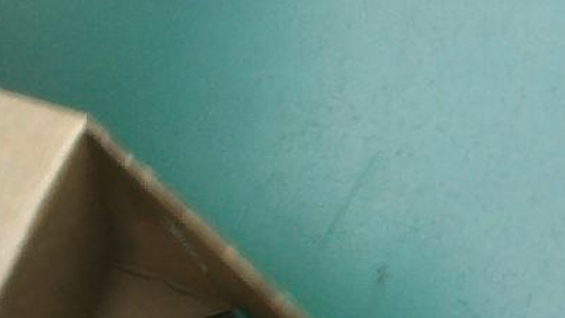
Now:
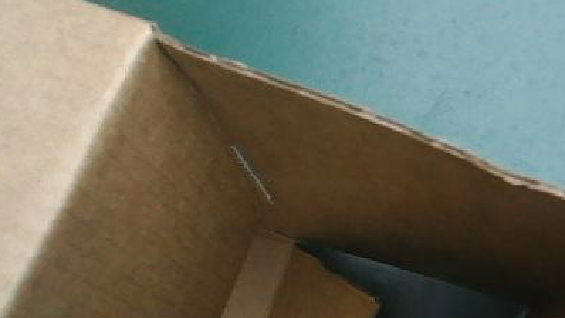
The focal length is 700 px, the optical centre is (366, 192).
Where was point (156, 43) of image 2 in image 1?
[89, 133]
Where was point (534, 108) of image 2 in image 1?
[458, 166]
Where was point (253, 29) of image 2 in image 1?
[200, 97]
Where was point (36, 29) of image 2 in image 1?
out of view
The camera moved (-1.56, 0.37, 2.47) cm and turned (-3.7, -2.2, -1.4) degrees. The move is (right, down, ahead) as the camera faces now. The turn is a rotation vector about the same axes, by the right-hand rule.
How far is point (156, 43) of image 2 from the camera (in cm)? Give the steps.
Match in image 1: (89, 133)
Lens distortion: small
With the camera's turn undone = (89, 133) rotated by (3.7, 2.2, 1.4) degrees = (120, 82)
Shift in y = 82 - 43 = 39 px
Pixels from centre = 82 - 192 = -110 px
Depth = (focal length * move down - pixels from centre * move ahead) / shift = (700 * 0.37 - (-110) * 2.47) / 39 = (259 - (-271.7)) / 39 = 530.7 / 39 = 13.6 cm
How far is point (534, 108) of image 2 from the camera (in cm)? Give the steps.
Match in image 1: (458, 166)
Lens distortion: small
With the camera's turn undone = (458, 166) rotated by (3.7, 2.2, 1.4) degrees = (487, 123)
Shift in x = 487 - 534 = -47 px
Pixels from centre = 487 - 366 = 121 px
Depth = (focal length * move right - pixels from centre * move ahead) / shift = (700 * (-1.56) - 121 * 2.47) / (-47) = (-1092 - 298.87) / (-47) = -1390.87 / (-47) = 29.6 cm
